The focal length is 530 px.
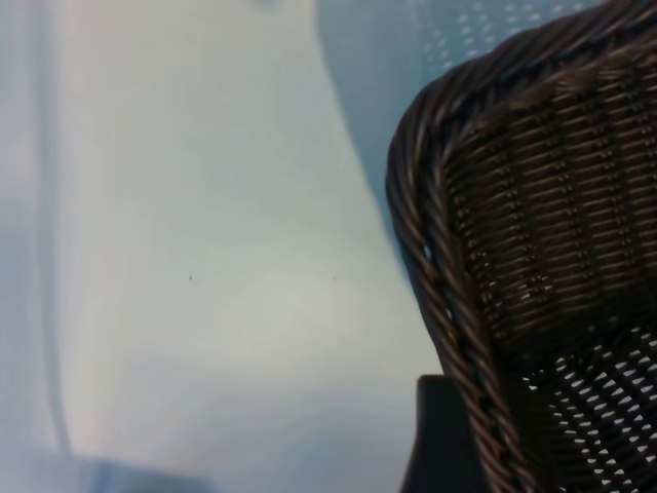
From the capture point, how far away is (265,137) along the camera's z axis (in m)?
0.23

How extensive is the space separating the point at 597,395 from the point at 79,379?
0.27 meters

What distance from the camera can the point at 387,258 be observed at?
25.8cm

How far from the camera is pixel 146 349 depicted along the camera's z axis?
0.26m

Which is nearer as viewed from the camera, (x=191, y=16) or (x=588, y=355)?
(x=191, y=16)

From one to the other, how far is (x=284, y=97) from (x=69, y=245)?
114 mm

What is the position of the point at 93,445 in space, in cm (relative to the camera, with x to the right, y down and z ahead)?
(-12.2, 10.8, 27.2)

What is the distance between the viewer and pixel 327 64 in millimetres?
220

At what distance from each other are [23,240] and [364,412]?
18.7 cm

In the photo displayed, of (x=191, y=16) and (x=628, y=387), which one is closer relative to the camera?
(x=191, y=16)

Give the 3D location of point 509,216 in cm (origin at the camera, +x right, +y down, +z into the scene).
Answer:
(8.4, -0.8, 25.6)

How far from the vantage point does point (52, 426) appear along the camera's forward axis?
26.4 cm

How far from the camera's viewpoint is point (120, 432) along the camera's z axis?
0.27 metres

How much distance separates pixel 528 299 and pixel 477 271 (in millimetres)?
34

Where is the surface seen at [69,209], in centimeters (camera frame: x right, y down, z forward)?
(-11.3, -1.0, 22.7)

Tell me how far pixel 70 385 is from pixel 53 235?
0.08 metres

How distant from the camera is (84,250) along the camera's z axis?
0.768 ft

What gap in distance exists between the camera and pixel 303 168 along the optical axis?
0.23 m

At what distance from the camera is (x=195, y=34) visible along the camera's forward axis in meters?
0.21

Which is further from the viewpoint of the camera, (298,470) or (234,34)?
(298,470)
